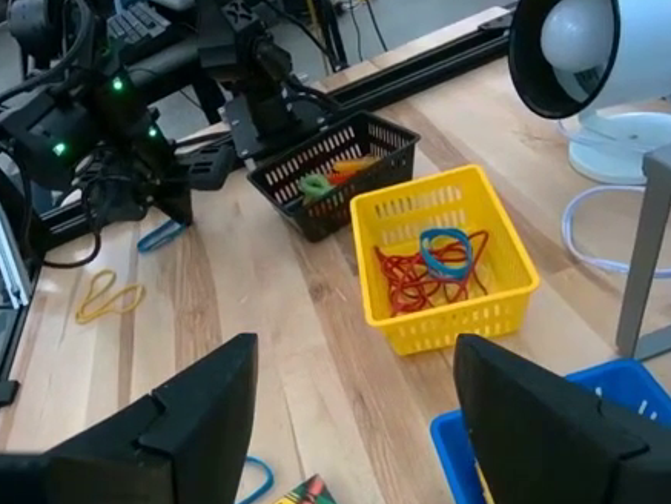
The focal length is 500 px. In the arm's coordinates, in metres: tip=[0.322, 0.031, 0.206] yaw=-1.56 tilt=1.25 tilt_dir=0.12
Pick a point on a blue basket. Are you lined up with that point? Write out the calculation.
Blue basket: pixel (627, 386)
Where the gripper would land if lowered straight down: below the picture
Error right in the picture ~ 0.106 m
Error up in the picture ~ 0.087 m
Picture right, in the arm's axes = (cos(yaw), sin(yaw)) = (cos(-1.56), sin(-1.56)) = (0.011, -1.000)
Picture up, in the arm's axes = (-sin(yaw), cos(yaw)) = (1.000, 0.011)
Move = error right * picture right + error up * picture up = 0.106 * (0.011, -1.000) + 0.087 * (1.000, 0.011) = (0.088, -0.105) m
Goal = tip + move = (0.322, 0.031) + (0.088, -0.105) = (0.410, -0.074) m
Distance to move = sqrt(0.088**2 + (-0.105)**2) = 0.137 m
Lined up (within 0.02 m)? 0.137 >= 0.02, so no
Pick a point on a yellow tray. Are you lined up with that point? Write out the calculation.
Yellow tray: pixel (450, 198)
Where the gripper would land if lowered straight down: below the picture
Error right in the picture ~ 0.058 m
Error up in the picture ~ 0.302 m
Picture right, in the arm's axes = (cos(yaw), sin(yaw)) = (cos(-1.56), sin(-1.56)) = (0.011, -1.000)
Picture up, in the arm's axes = (-sin(yaw), cos(yaw)) = (1.000, 0.011)
Move = error right * picture right + error up * picture up = 0.058 * (0.011, -1.000) + 0.302 * (1.000, 0.011) = (0.303, -0.055) m
Goal = tip + move = (0.322, 0.031) + (0.303, -0.055) = (0.625, -0.024) m
Distance to move = sqrt(0.303**2 + (-0.055)**2) = 0.308 m
Lined up (within 0.02 m)? 0.308 >= 0.02, so no
